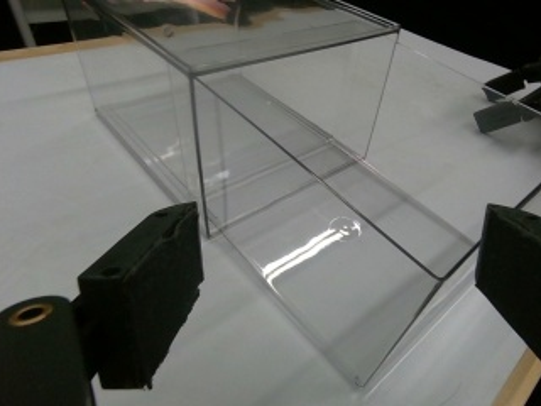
far object the spot at (210, 63) vs the spot at (486, 268):
the spot at (210, 63)
distance camera to the spot at (281, 208):
265mm
the spot at (396, 313) observed depth:
208mm
distance from camera to the spot at (472, 242):
250mm
range to the spot at (330, 134):
318mm
measured depth of the spot at (477, 386):
178mm
